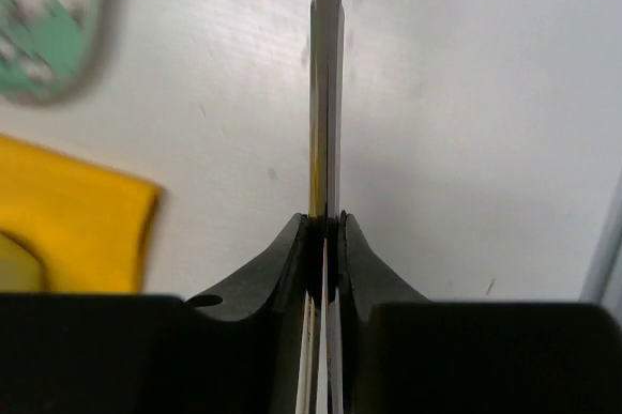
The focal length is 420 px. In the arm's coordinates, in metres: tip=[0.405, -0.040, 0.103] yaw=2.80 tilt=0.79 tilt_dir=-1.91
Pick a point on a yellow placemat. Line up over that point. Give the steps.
Yellow placemat: pixel (79, 214)
Spot straight below the gripper: (325, 224)
Error right in the picture ≈ -0.139 m
Error up in the picture ≈ -0.012 m, ignoring height (the point only appears above the landing spot because of the viewpoint)
Picture right, in the arm's axes = (cos(yaw), sin(yaw)) = (cos(2.80), sin(2.80)) = (-0.942, 0.335)
Picture up, in the arm's axes = (-sin(yaw), cos(yaw)) = (-0.335, -0.942)
Move = error right * picture right + error up * picture up = -0.139 * (-0.942, 0.335) + (-0.012) * (-0.335, -0.942) = (0.135, -0.035) m
New position = tip + move = (0.405, -0.040) + (0.135, -0.035) = (0.540, -0.075) m
Distance to move = sqrt(0.135^2 + (-0.035)^2) = 0.139 m
Lined up to begin with (within 0.02 m)? 0.139 >= 0.02, so no
